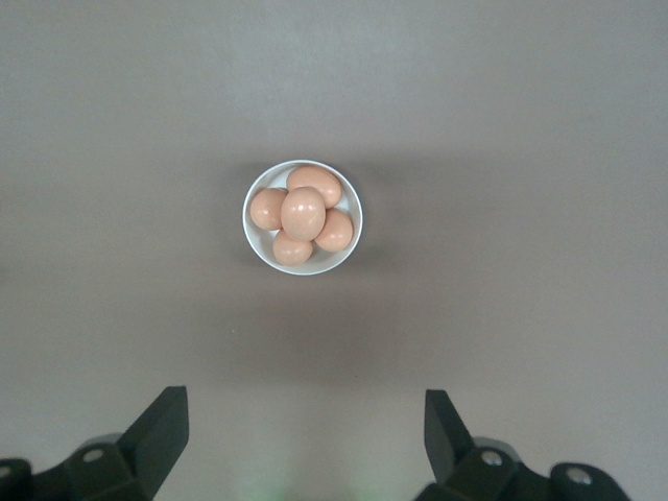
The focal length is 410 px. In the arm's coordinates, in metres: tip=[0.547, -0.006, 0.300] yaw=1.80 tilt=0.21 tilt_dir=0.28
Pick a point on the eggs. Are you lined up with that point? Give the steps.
Eggs: pixel (303, 213)
Spot straight below the gripper: (319, 234)
Offset right in the picture ≈ -0.015 m
Offset up in the picture ≈ 0.023 m
Picture right, in the arm's axes = (cos(yaw), sin(yaw)) = (cos(1.80), sin(1.80)) = (-0.227, 0.974)
Picture up, in the arm's axes = (-sin(yaw), cos(yaw)) = (-0.974, -0.227)
Move = offset right × picture right + offset up × picture up = -0.015 × (-0.227, 0.974) + 0.023 × (-0.974, -0.227) = (-0.019, -0.020) m
Target = tip + move = (0.547, -0.006) + (-0.019, -0.020) = (0.528, -0.026) m
Distance to move = √((-0.019)² + (-0.020)²) = 0.028 m
Lined up (within 0.02 m)? 0.028 ≥ 0.02, so no
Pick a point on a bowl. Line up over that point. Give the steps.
Bowl: pixel (350, 246)
Spot straight below the gripper: (319, 234)
Offset right in the picture ≈ 0.030 m
Offset up in the picture ≈ -0.019 m
Picture right, in the arm's axes = (cos(yaw), sin(yaw)) = (cos(1.80), sin(1.80)) = (-0.227, 0.974)
Picture up, in the arm's axes = (-sin(yaw), cos(yaw)) = (-0.974, -0.227)
Move = offset right × picture right + offset up × picture up = 0.030 × (-0.227, 0.974) + (-0.019) × (-0.974, -0.227) = (0.012, 0.034) m
Target = tip + move = (0.547, -0.006) + (0.012, 0.034) = (0.559, 0.028) m
Distance to move = √(0.012² + 0.034²) = 0.036 m
Lined up to begin with (within 0.02 m)? 0.036 ≥ 0.02, so no
